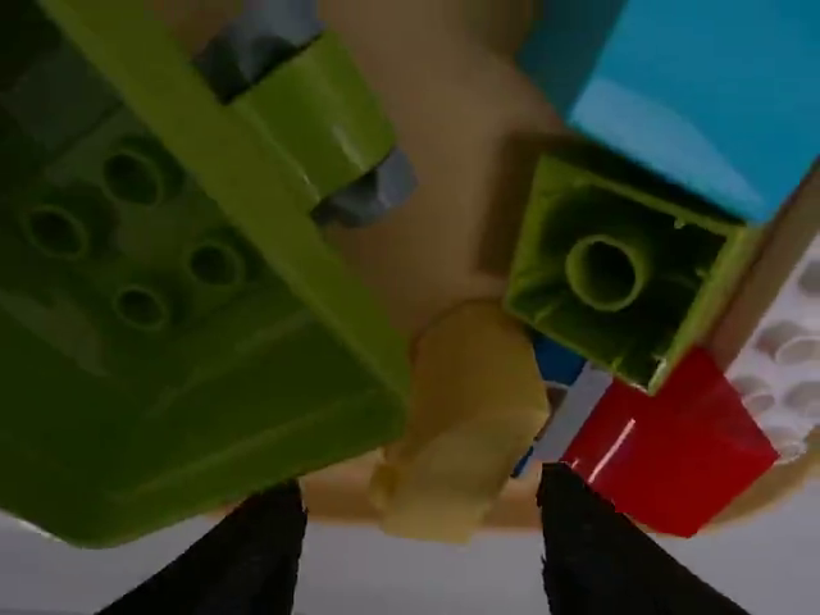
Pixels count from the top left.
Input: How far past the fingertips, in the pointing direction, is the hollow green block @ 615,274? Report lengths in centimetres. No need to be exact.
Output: ~1 centimetre
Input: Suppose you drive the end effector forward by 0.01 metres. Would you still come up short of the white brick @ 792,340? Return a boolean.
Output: True
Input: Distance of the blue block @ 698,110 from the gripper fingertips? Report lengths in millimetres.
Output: ~76 millimetres
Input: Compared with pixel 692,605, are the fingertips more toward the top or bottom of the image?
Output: Top
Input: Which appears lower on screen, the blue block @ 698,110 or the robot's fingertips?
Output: The robot's fingertips
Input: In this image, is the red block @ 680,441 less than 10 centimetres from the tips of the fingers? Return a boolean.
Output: True
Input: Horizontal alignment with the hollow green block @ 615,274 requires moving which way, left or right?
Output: Right
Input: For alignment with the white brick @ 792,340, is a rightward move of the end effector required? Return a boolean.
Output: True
